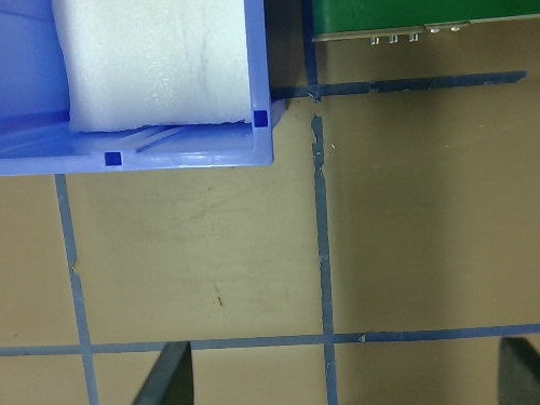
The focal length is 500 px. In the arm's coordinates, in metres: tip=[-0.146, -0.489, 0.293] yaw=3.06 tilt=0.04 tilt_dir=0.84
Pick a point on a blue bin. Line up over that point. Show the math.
Blue bin: at (10, 72)
Spot straight below the gripper: (325, 188)
Gap right in the image ≈ -0.223 m
Gap up in the image ≈ 0.103 m
Image right, in the arm's axes = (cos(yaw), sin(yaw)) = (cos(3.06), sin(3.06)) = (-0.997, 0.082)
Image up, in the arm's axes = (-sin(yaw), cos(yaw)) = (-0.082, -0.997)
Move = gap right · image right + gap up · image up = -0.223 · (-0.997, 0.082) + 0.103 · (-0.082, -0.997) = (0.214, -0.121) m
Target = tip + move = (-0.146, -0.489) + (0.214, -0.121) = (0.068, -0.610) m
Distance to move = √(0.214² + (-0.121)²) = 0.246 m
Lined up to begin with (within 0.02 m)? 0.246 ≥ 0.02, so no
